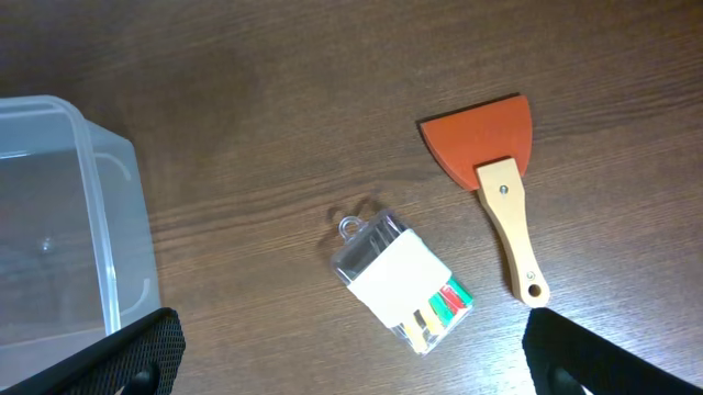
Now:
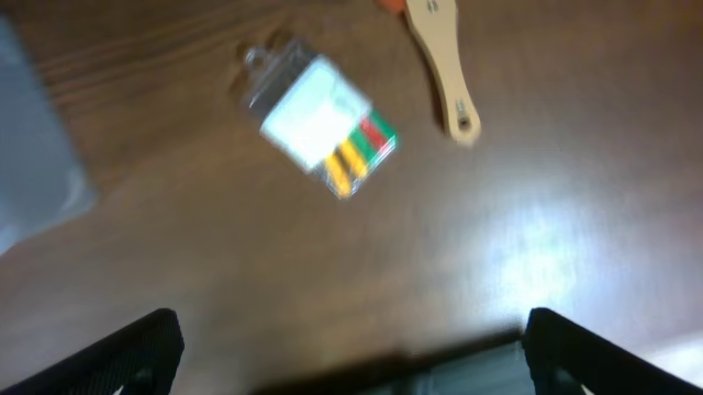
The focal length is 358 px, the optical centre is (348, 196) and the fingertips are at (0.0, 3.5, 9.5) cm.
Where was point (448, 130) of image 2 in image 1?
[519, 294]
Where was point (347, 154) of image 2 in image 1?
[426, 317]
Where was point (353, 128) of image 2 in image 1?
[433, 294]
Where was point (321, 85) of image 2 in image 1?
[408, 253]
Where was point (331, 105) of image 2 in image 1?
[415, 273]
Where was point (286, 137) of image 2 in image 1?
[372, 299]
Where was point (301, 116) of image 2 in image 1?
[387, 280]
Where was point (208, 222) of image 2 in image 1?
[281, 371]
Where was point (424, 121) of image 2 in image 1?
[494, 283]
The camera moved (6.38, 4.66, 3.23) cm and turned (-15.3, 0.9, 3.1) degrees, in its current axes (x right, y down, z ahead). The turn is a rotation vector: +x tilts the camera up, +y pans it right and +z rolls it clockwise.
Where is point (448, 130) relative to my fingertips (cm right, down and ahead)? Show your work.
In image 1: (519, 294)
Lens distortion: small
Corrected for the turn = (519, 294) rotated by (15.3, -0.9, -3.1) degrees = (509, 187)
Parallax in x = 509 - 448 = 61 px
Pixels from centre = 509 - 348 = 161 px
Depth = (focal length * move right - pixels from centre * move ahead) / parallax = (358 * 6.38 - 161 * 3.23) / 61 = (2284.04 - 520.03) / 61 = 1764.01 / 61 = 28.9 cm
Right of the camera = (x - centre x) * depth / focal length = (448 - 348) * 28.9 / 358 = 8.1 cm
Down from the camera = (y - centre y) * depth / focal length = (130 - 196) * 28.9 / 358 = -5.3 cm
Offset = (right, down, depth) - fingertips = (8.1, -5.3, 28.9) - (0.0, 3.5, 9.5) = (8.1, -8.8, 19.4) cm
Between the fingers? no
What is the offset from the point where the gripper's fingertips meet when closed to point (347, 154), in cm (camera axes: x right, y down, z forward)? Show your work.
In image 1: (426, 317)
Lens distortion: small
Corrected for the turn = (426, 317) rotated by (15.3, -0.9, -3.1) degrees = (420, 213)
Parallax in x = 420 - 347 = 73 px
Pixels from centre = 420 - 348 = 72 px
Depth = (focal length * move right - pixels from centre * move ahead) / parallax = (358 * 6.38 - 72 * 3.23) / 73 = (2284.04 - 232.56) / 73 = 2051.48 / 73 = 28.1 cm
Right of the camera = (x - centre x) * depth / focal length = (347 - 348) * 28.1 / 358 = -0.1 cm
Down from the camera = (y - centre y) * depth / focal length = (154 - 196) * 28.1 / 358 = -3.3 cm
Offset = (right, down, depth) - fingertips = (-0.1, -3.3, 28.1) - (0.0, 3.5, 9.5) = (-0.1, -6.8, 18.6) cm
Between the fingers? no
